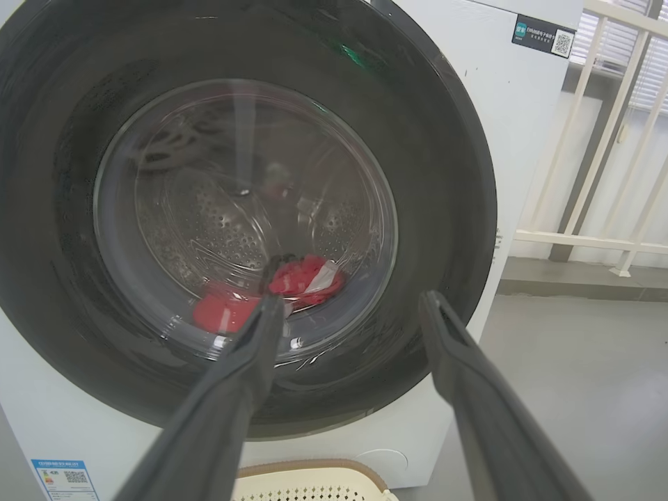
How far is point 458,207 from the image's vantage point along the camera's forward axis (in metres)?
0.306

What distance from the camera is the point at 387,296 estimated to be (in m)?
0.366

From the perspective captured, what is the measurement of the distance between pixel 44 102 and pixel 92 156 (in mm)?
51

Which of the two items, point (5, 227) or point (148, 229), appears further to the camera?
point (148, 229)

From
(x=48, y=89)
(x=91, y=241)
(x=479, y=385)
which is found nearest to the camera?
(x=479, y=385)

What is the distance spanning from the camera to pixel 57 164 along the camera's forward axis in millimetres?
279

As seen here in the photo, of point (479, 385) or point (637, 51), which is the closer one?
point (479, 385)

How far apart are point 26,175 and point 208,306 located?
0.220m

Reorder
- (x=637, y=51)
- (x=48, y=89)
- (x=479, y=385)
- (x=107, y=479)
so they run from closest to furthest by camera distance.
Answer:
(x=479, y=385) → (x=48, y=89) → (x=107, y=479) → (x=637, y=51)

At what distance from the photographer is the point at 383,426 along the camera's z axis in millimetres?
474

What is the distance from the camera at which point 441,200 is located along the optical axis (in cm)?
30.7

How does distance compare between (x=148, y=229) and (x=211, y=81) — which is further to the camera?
(x=148, y=229)

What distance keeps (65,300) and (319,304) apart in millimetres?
273

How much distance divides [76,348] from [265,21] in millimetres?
352

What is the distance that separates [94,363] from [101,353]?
14 millimetres

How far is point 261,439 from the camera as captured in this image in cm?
40.0

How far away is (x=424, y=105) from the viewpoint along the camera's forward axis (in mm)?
266

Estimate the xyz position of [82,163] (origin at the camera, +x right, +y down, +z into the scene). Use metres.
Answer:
(-0.211, -0.073, 0.289)

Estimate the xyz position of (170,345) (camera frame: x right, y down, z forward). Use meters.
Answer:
(-0.180, 0.105, 0.386)

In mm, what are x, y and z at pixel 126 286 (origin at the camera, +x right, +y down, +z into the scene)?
(-216, 37, 365)

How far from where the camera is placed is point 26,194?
28.1 centimetres

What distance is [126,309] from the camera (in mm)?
363

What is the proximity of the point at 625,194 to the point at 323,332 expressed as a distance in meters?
1.451
